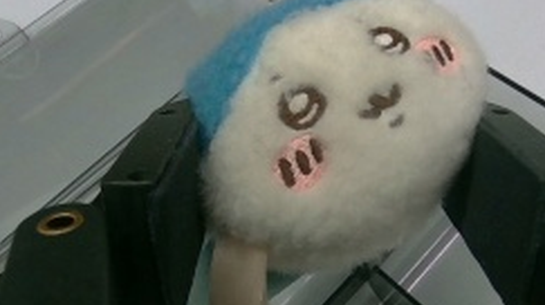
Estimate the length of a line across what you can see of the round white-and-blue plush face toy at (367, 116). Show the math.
Actual size ≈ 4.9 cm
Edge pixels: (205, 145), (483, 97)
Size in the image = sqrt((483 - 205)^2 + (145 - 97)^2) = 282 px
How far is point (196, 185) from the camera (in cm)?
8.5
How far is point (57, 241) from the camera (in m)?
0.07
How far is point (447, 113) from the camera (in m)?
0.08
